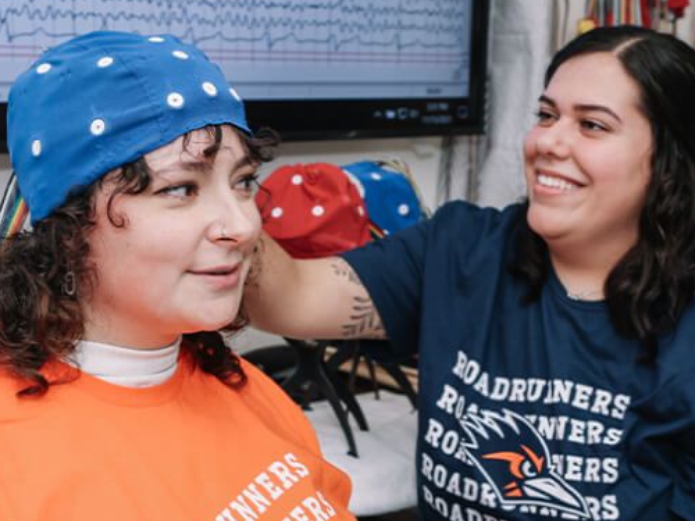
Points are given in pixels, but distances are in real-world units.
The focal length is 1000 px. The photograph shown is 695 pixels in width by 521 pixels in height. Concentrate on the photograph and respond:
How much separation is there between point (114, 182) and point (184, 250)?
84 mm

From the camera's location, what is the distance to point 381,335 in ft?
5.32

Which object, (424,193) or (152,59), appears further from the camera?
(424,193)

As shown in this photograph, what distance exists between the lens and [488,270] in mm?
1587

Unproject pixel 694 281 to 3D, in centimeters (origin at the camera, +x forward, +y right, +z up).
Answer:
(148, 52, -3)

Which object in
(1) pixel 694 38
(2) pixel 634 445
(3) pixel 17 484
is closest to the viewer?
(3) pixel 17 484

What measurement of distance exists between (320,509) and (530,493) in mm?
476

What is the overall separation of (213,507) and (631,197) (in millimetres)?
834

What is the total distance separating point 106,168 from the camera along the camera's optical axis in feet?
2.86

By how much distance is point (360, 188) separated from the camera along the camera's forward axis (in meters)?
1.69

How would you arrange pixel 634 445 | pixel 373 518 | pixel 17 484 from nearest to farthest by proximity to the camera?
pixel 17 484
pixel 634 445
pixel 373 518

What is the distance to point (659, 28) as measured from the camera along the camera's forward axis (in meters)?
2.67

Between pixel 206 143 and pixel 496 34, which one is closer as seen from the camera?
pixel 206 143

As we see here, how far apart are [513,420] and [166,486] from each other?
679 millimetres

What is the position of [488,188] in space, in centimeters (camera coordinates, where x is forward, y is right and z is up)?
(229, 32, 17)

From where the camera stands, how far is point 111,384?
948 mm

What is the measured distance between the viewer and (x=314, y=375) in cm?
168

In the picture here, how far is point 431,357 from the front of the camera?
1.57 m

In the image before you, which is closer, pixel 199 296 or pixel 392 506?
pixel 199 296

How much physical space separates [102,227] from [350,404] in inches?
34.2

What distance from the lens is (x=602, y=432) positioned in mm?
1417

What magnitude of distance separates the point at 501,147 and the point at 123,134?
1.48m

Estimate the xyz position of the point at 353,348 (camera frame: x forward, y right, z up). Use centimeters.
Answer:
(170, 1, -15)
